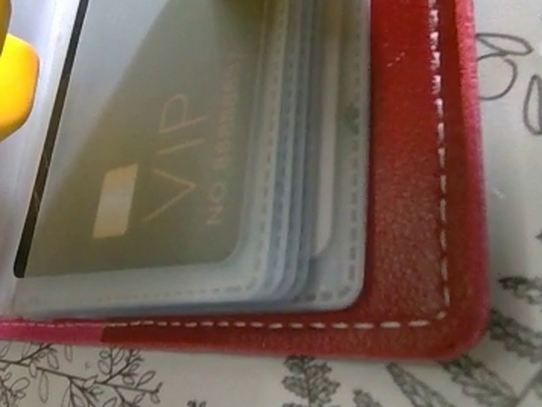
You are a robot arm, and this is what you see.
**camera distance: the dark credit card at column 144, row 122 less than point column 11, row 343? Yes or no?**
Yes

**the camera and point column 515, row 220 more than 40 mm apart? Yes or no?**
Yes

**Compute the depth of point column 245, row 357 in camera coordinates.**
The camera is 79 mm from point column 245, row 357.

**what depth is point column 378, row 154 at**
Its depth is about 69 mm.

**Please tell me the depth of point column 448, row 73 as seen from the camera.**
About 67 mm.

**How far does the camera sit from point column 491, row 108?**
About 68 mm.

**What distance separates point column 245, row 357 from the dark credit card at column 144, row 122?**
They're about 38 mm apart.

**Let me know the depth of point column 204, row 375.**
It's 83 mm away.

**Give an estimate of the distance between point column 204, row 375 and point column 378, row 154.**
It's about 39 mm.

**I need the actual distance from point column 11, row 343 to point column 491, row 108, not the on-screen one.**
Straight line: 98 mm.

